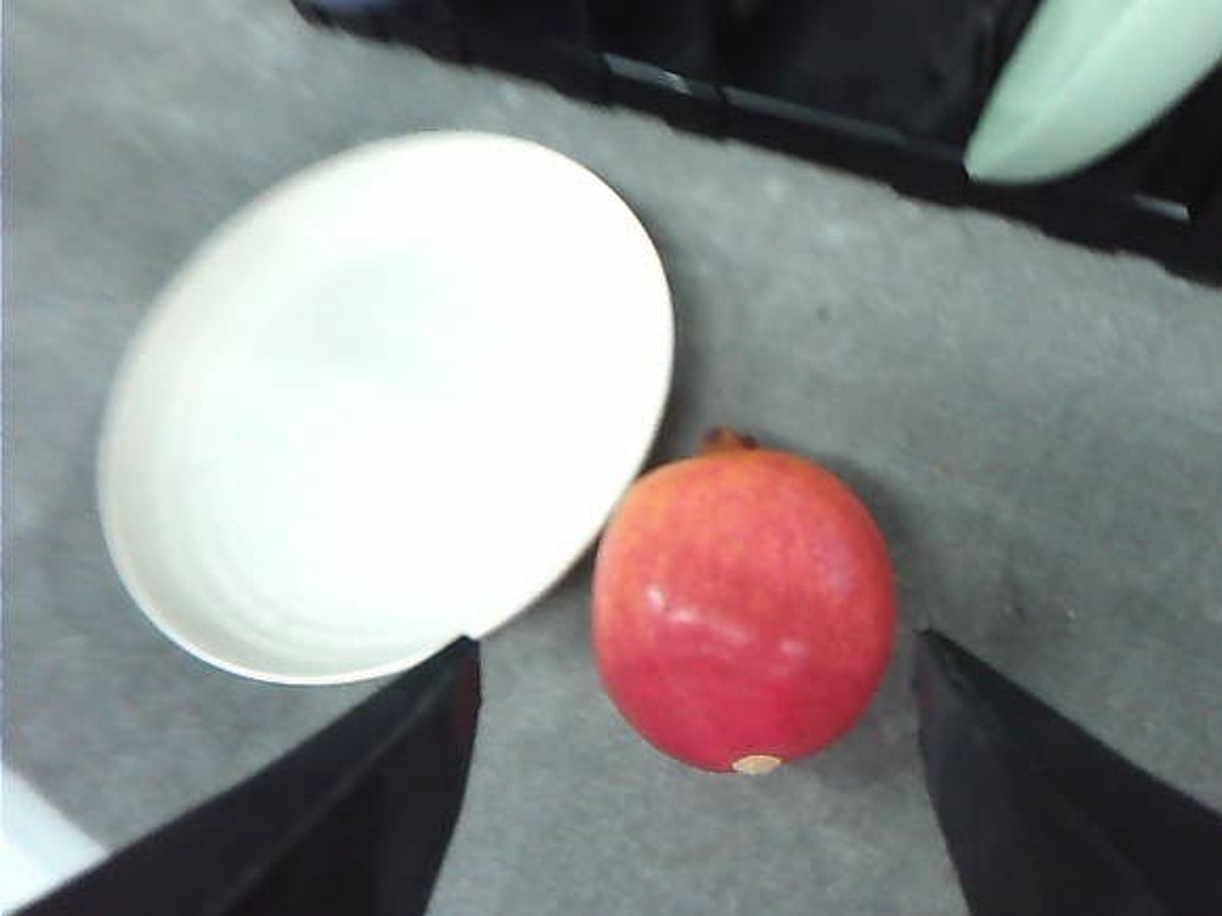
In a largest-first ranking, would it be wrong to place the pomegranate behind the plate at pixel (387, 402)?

no

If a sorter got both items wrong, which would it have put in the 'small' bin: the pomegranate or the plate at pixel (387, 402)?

the plate

